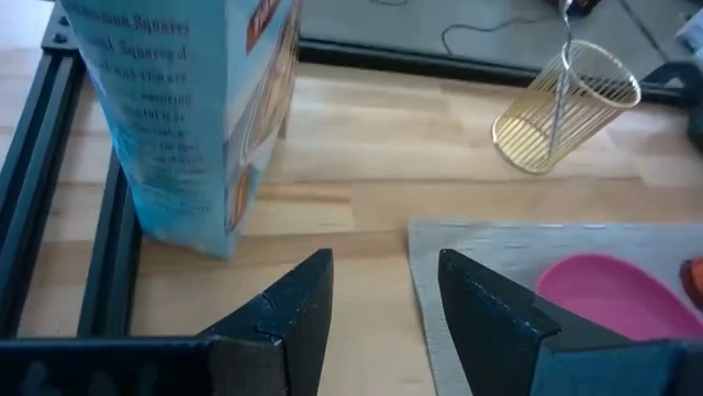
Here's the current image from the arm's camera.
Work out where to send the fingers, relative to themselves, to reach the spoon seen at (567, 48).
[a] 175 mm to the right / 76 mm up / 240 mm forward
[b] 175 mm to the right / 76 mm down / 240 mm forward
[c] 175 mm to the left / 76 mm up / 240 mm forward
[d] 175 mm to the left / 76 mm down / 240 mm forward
a

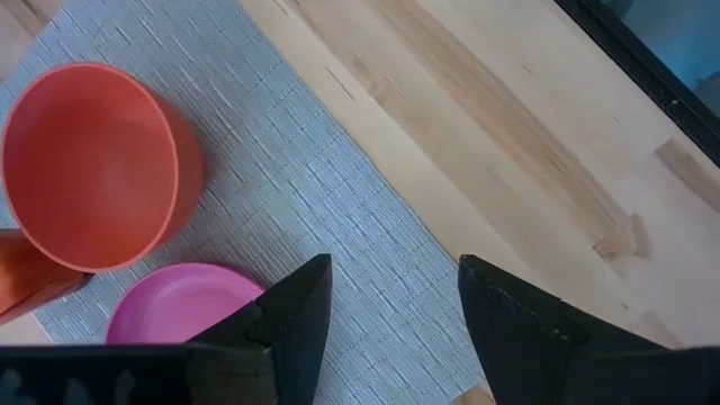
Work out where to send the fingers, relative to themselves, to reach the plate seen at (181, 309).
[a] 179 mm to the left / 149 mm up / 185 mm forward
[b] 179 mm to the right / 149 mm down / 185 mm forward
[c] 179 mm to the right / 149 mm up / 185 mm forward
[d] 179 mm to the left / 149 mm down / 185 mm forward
d

